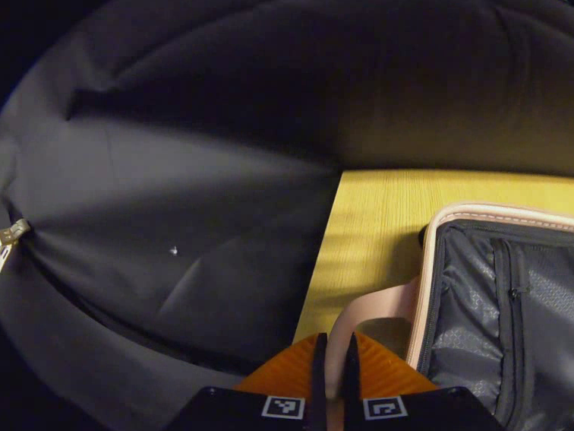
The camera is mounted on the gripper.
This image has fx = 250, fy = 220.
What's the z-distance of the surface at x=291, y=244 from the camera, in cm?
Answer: About 35.1 centimetres
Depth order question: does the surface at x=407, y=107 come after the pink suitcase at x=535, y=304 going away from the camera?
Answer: Yes
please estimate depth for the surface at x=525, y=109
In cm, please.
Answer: About 13.0 centimetres
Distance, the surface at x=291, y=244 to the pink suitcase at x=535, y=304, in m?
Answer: About 0.310 metres
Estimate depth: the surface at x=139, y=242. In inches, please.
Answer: About 12.6 inches
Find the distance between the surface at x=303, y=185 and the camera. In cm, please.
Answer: About 36.3 centimetres
